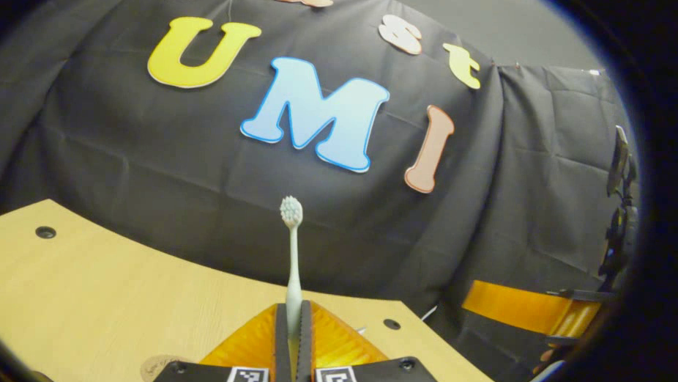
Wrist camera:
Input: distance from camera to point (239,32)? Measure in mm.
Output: I'd estimate 574 millimetres.
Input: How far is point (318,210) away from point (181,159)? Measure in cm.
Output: approx 46.9 centimetres
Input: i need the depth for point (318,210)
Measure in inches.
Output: 29.8 inches or so.
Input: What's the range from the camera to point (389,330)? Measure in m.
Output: Depth: 0.590 metres.
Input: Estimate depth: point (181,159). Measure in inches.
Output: It's 22.4 inches away.
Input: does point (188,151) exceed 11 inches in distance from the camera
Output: Yes
